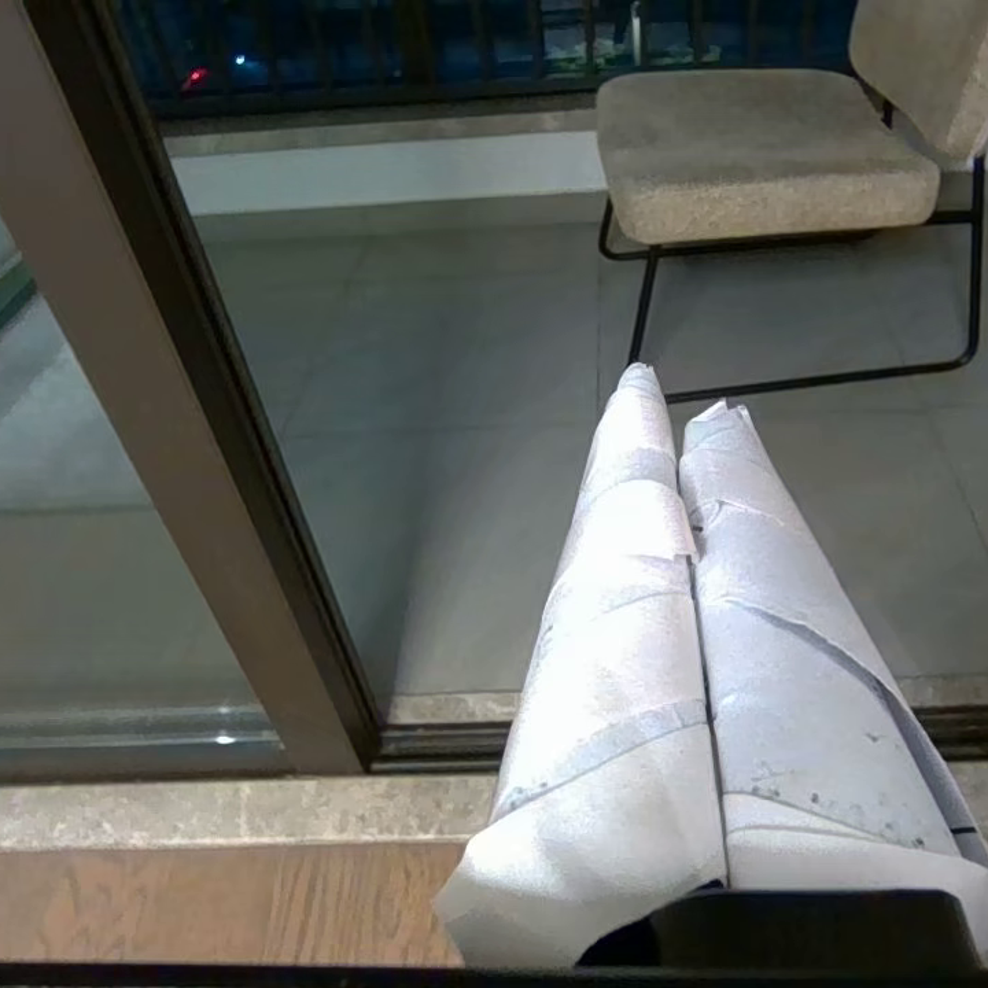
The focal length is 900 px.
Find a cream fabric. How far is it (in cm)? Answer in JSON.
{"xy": [752, 153], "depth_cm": 152.1}
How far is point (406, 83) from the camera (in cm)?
216.2
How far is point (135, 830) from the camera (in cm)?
106.3
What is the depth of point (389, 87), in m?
2.156
